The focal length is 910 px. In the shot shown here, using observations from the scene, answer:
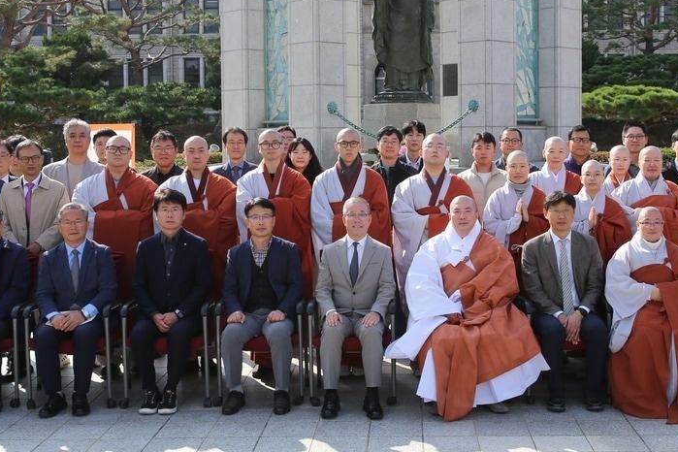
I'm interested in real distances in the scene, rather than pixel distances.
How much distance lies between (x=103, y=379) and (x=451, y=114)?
7.33 metres

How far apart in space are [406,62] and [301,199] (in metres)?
6.83

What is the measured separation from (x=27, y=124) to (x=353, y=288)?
2166 cm

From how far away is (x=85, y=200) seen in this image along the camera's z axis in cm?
805

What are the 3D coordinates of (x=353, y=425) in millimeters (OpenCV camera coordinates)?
(109, 1401, 6484)

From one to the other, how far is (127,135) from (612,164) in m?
4.64

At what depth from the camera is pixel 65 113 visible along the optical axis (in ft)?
91.2

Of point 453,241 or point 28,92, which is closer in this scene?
point 453,241

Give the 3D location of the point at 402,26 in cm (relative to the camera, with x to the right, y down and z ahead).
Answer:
(99, -313, 1415)

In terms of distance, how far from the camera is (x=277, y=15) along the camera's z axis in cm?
1428

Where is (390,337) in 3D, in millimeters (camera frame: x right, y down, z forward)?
(412, 878, 7248)

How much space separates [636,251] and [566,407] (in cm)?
129

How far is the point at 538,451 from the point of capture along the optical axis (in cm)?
582

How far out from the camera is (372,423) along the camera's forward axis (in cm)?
651

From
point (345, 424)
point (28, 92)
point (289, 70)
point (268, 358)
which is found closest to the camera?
point (345, 424)

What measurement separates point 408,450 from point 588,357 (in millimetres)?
1675

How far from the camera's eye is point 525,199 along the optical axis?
301 inches

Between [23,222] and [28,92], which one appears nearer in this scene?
[23,222]

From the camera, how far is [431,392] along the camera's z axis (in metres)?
6.55

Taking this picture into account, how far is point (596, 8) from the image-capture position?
37854mm

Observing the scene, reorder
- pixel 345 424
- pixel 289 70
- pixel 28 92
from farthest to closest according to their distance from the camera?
1. pixel 28 92
2. pixel 289 70
3. pixel 345 424

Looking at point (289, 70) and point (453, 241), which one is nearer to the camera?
point (453, 241)

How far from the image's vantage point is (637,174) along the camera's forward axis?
825 cm
